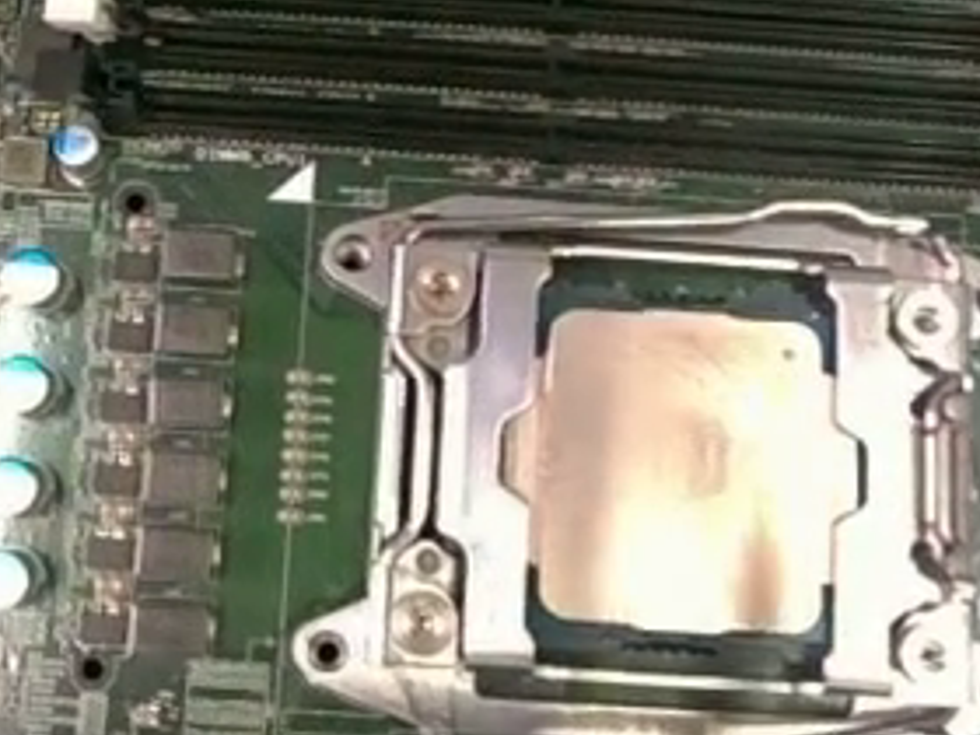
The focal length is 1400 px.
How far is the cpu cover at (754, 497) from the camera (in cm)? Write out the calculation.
Real size ≈ 8.2 cm
Edges: (375, 490), (966, 502)
Size in pixels = √((966 - 375)² + (502 - 490)²) = 591 px
Distance from the camera = focal length × real size / size in pixels = 1400 × 8.2 / 591 = 19.4 cm
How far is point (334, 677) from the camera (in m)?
0.190
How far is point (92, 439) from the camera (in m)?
0.196
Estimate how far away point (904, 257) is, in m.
0.200
